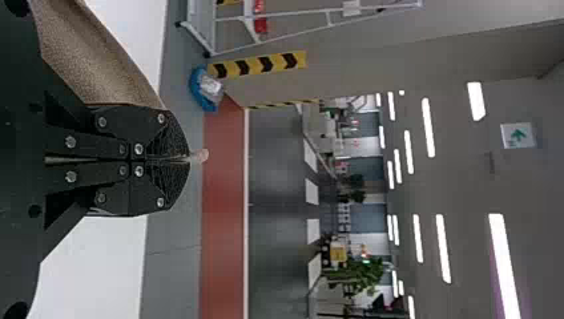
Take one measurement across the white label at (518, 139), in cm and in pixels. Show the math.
Physical size ≈ 21.1 cm
Edge pixels: (517, 124), (519, 148)
Size in pixels = √((519 - 517)² + (148 - 124)²) = 24 px
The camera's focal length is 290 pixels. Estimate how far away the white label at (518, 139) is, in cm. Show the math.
Distance from the camera = focal length × physical size / size in pixels = 290 × 21.1 / 24 = 255.0 cm
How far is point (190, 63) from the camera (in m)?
2.093
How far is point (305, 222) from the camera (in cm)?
615.6
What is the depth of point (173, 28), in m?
1.918
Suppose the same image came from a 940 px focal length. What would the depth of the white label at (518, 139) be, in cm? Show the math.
Distance from the camera = focal length × physical size / size in pixels = 940 × 21.1 / 24 = 826.4 cm
